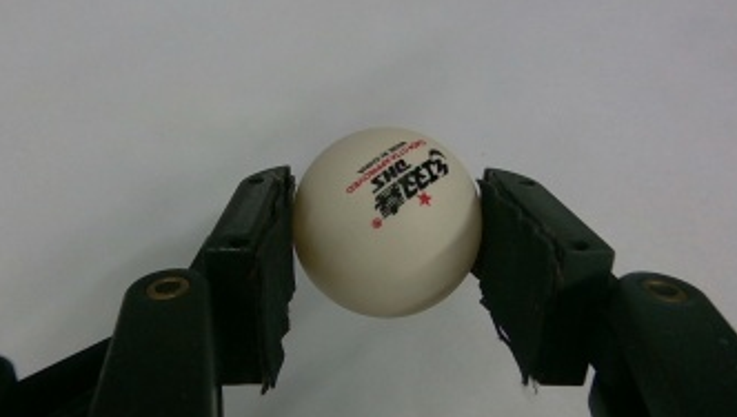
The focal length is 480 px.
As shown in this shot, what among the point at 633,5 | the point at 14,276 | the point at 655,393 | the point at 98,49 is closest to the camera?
the point at 655,393

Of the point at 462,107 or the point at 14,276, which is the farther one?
the point at 462,107

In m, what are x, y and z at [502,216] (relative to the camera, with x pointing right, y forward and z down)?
(0.022, 0.083, 0.001)

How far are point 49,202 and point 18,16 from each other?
9.2 cm

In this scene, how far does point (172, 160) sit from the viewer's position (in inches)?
7.37

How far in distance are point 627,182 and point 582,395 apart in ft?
0.284

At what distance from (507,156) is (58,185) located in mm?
179

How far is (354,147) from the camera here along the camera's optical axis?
0.086 meters

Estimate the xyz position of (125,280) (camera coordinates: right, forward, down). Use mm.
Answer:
(-89, 172, 26)

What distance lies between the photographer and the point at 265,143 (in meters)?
0.193

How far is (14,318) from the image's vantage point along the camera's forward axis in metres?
0.164

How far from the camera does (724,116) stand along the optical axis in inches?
8.51

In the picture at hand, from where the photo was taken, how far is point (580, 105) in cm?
21.2

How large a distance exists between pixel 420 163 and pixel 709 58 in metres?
0.213

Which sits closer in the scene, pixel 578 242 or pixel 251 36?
pixel 578 242

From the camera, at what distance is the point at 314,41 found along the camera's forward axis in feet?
0.689

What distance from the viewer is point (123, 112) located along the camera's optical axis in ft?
0.628

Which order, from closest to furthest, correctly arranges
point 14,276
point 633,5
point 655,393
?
point 655,393 < point 14,276 < point 633,5

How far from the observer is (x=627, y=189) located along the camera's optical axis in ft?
0.659

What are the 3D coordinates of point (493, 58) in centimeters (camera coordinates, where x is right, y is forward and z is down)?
(5.5, 21.5, -6.7)

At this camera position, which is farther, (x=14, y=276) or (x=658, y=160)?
(x=658, y=160)

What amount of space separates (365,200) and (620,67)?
7.48 inches

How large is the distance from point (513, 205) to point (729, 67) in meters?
0.210
